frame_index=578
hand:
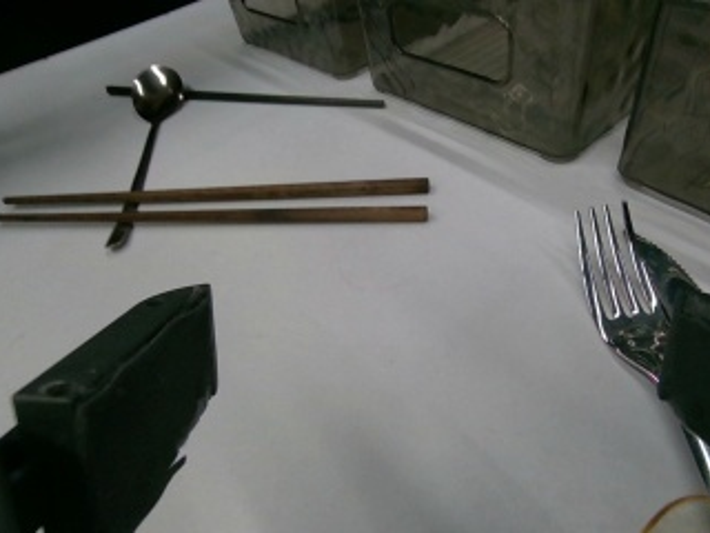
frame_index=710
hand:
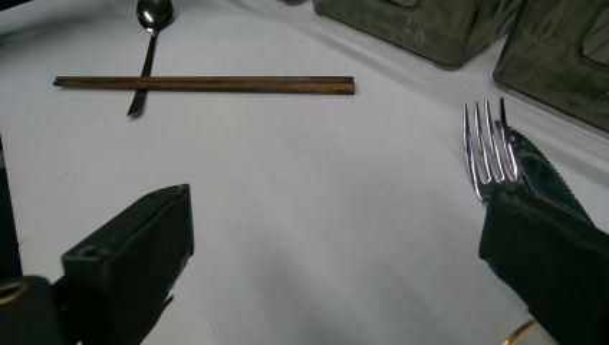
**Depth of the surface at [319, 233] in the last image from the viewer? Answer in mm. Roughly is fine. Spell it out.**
one hundred forty-seven millimetres

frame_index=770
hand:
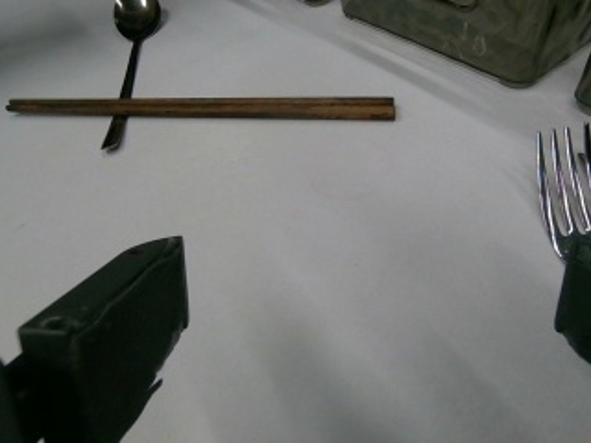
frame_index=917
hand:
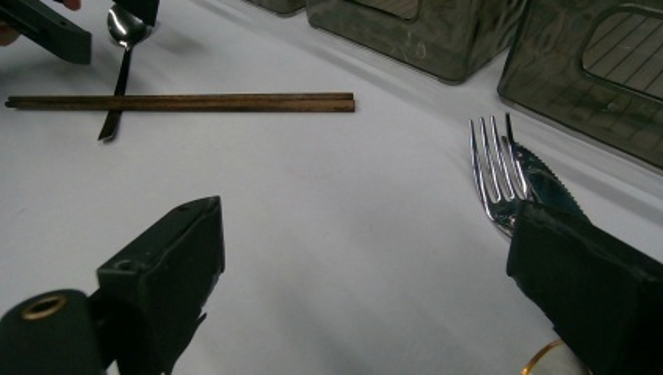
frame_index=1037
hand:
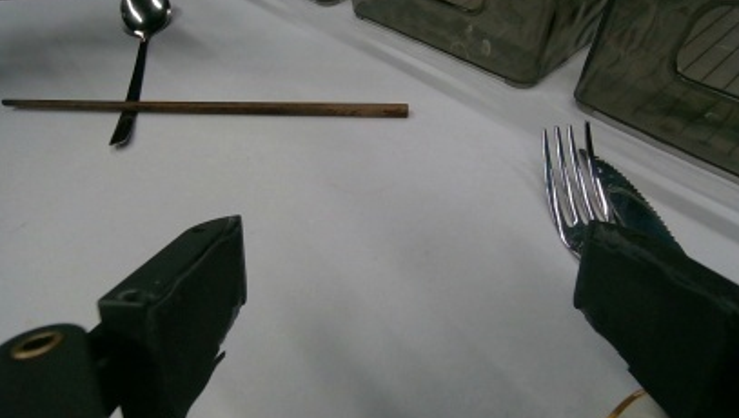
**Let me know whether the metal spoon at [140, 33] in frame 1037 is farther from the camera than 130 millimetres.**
yes

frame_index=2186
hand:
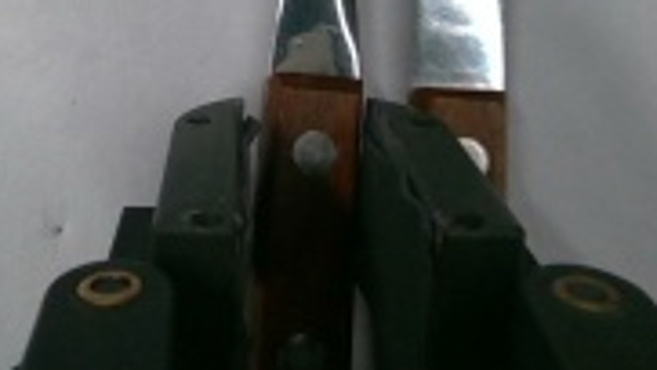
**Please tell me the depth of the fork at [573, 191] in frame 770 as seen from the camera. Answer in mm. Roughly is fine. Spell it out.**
one hundred fifty millimetres

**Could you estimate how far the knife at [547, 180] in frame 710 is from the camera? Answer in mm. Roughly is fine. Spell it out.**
one hundred forty-three millimetres

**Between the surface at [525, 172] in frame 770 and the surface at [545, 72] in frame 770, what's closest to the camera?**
the surface at [525, 172] in frame 770

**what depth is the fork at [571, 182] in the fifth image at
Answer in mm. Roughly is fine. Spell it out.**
one hundred sixty-eight millimetres

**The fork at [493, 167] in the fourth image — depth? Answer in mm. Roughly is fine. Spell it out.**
one hundred sixty-seven millimetres

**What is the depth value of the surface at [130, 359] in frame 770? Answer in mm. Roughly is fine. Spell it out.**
sixty-nine millimetres

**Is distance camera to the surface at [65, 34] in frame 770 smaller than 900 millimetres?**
yes

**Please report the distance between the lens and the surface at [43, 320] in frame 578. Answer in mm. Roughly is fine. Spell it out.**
two hundred twenty-seven millimetres

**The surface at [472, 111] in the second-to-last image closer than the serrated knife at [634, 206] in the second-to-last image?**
no

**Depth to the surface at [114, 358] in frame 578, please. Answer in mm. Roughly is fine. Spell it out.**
sixty-four millimetres

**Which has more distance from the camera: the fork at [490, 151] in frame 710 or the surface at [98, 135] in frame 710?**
the surface at [98, 135] in frame 710

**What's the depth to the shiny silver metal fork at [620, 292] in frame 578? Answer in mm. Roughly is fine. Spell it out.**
one hundred sixty-eight millimetres

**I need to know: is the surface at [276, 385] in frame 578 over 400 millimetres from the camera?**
no

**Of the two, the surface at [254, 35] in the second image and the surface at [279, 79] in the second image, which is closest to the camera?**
the surface at [279, 79] in the second image

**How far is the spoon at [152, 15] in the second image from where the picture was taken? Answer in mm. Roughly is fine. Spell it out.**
three hundred seven millimetres

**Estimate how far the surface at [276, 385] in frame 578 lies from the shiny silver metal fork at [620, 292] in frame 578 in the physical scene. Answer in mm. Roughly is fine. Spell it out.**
one hundred twenty-eight millimetres

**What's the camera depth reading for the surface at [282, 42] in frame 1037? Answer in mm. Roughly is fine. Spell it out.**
two hundred sixty-nine millimetres

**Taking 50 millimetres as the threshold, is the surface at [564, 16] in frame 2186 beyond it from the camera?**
yes

